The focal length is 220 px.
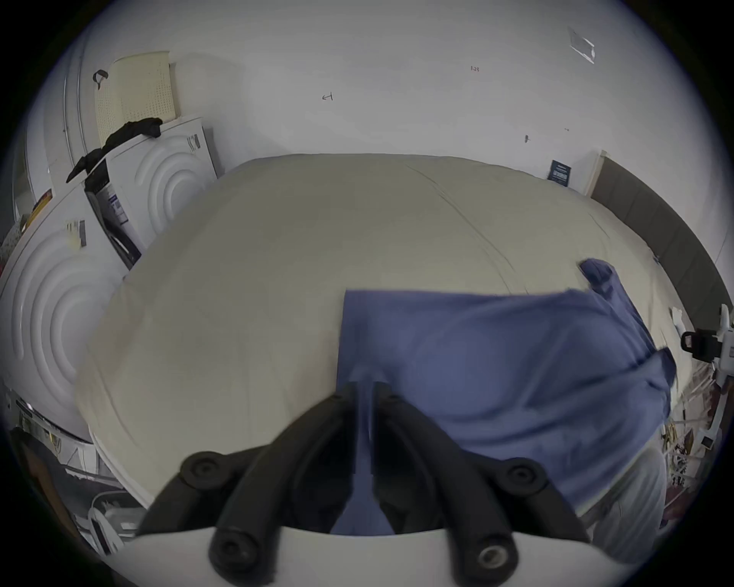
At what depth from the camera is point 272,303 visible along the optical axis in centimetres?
27.1

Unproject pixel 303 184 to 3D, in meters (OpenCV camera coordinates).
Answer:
(-0.176, -0.302, 0.530)

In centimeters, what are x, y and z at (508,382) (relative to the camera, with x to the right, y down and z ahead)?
(15.7, 9.8, 19.5)

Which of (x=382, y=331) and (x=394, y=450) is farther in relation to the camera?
(x=382, y=331)

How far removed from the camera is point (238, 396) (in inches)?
7.52

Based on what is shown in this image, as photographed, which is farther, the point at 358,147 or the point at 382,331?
the point at 358,147

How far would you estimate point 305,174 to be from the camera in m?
0.592

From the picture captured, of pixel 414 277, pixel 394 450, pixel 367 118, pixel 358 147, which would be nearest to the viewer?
pixel 394 450

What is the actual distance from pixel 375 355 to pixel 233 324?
18.9 cm

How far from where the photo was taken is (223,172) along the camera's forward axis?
897mm

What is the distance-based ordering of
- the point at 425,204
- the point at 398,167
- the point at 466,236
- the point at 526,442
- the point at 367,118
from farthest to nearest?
the point at 367,118 → the point at 398,167 → the point at 425,204 → the point at 466,236 → the point at 526,442

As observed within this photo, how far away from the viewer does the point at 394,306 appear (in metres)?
0.260

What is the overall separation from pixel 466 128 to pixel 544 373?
1.042m

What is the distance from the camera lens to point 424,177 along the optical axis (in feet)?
1.857

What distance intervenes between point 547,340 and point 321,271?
33.0 cm

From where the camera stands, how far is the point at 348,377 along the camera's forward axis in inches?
8.19

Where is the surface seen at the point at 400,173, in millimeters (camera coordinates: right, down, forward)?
(99, -362, 582)

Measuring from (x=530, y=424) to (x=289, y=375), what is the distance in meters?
0.262

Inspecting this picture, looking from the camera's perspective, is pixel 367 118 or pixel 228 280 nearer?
pixel 228 280

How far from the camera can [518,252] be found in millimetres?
340

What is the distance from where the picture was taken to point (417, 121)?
740mm

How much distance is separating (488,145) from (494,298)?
0.974 meters

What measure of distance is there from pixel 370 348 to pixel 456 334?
10.1 cm
